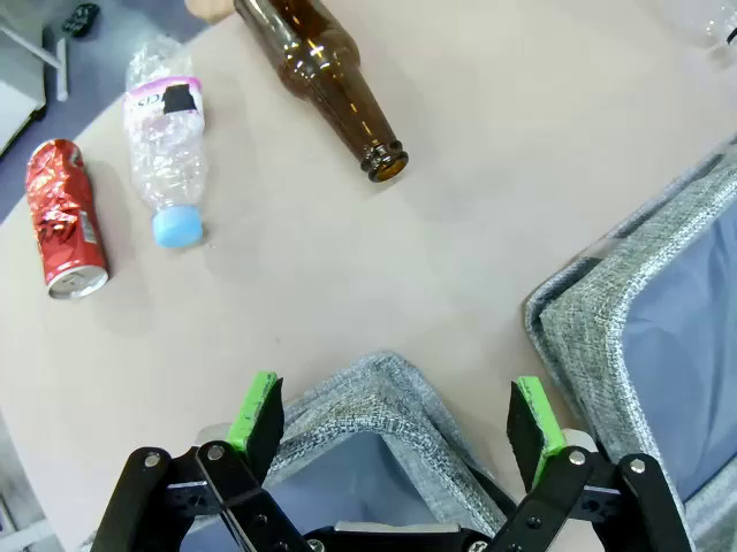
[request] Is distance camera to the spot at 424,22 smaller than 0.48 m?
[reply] Yes
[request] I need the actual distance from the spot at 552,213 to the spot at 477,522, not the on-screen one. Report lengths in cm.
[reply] 18.5 cm
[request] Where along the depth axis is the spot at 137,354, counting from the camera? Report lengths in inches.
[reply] 10.8 in
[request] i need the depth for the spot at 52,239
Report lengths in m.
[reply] 0.244 m
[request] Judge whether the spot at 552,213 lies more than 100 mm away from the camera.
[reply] Yes
